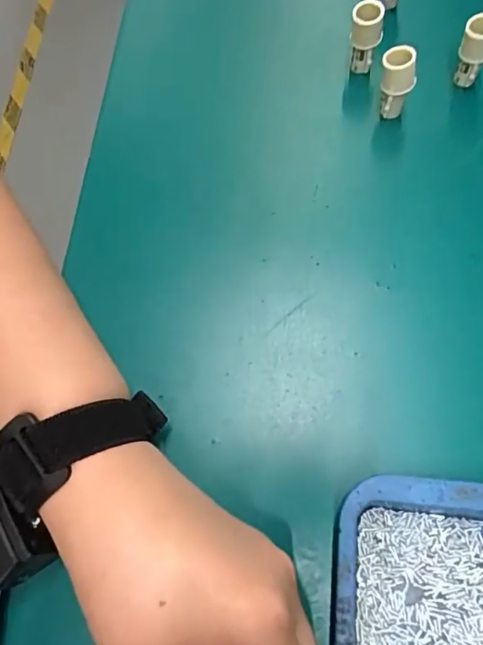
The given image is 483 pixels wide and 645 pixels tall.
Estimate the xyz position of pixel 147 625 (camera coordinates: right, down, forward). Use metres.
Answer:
(-0.034, 0.110, 0.170)

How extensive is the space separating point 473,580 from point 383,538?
0.149ft

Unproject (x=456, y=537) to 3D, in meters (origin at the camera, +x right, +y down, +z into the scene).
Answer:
(0.105, 0.105, 0.229)

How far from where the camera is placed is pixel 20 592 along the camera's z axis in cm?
23.2

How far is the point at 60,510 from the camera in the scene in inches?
7.28

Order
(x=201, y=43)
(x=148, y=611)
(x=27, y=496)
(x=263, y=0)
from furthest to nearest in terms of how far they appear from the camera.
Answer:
(x=201, y=43), (x=263, y=0), (x=27, y=496), (x=148, y=611)

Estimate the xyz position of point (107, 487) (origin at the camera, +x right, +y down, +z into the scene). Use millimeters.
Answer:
(-54, 66, 187)

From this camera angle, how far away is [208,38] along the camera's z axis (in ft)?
2.687

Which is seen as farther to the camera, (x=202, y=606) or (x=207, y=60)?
(x=207, y=60)

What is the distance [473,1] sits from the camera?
0.290 m

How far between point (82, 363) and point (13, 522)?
78mm

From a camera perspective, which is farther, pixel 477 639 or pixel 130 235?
pixel 130 235

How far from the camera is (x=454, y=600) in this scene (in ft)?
0.724

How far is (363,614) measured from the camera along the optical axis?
0.216 meters

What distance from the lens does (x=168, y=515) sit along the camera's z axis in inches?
7.53

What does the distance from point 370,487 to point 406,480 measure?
17 mm

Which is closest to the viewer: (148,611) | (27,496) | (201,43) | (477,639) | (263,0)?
(148,611)

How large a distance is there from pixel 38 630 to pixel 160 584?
0.347 ft

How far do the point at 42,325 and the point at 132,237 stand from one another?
24.16 inches

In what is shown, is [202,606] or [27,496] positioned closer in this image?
[202,606]

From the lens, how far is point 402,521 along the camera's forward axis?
0.230 meters

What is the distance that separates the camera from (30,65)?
1225 mm

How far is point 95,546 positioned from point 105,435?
44 mm
